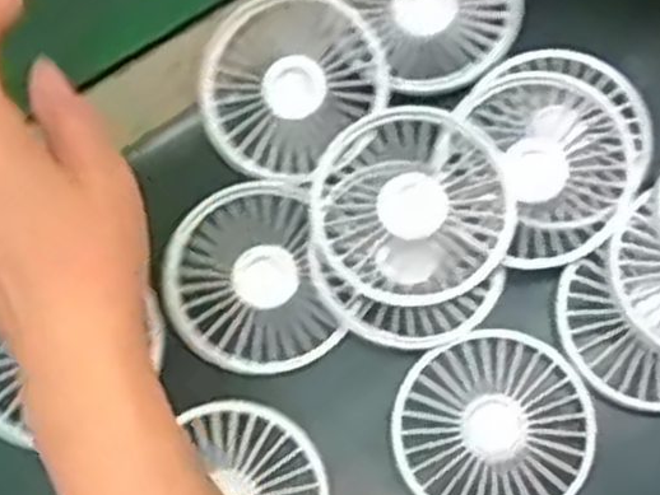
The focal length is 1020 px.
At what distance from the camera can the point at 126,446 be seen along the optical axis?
1.156 feet

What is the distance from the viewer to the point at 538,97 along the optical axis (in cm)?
48.0

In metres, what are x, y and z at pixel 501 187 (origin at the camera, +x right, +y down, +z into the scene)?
(0.077, -0.027, 0.455)

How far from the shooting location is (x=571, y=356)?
455 millimetres

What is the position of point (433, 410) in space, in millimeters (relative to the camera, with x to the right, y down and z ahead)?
(46, 73, 451)

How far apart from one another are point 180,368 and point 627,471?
206 mm

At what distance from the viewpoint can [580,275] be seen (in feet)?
1.513

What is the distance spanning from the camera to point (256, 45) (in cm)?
49.5

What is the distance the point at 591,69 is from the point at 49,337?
0.280 metres

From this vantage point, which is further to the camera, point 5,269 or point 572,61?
point 572,61

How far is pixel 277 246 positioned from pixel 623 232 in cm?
15.9

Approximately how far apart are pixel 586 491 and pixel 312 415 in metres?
0.128

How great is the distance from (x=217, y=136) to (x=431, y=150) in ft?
0.336

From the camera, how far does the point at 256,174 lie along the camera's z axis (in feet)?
1.597

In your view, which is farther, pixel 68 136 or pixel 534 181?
pixel 534 181

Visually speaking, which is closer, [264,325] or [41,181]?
[41,181]

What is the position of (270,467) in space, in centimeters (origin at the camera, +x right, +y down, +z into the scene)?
(-2.6, 9.8, 45.2)

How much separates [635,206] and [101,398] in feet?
0.810

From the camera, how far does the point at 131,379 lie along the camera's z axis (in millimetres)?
362

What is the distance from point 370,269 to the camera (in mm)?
465

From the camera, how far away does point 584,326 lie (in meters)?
0.457
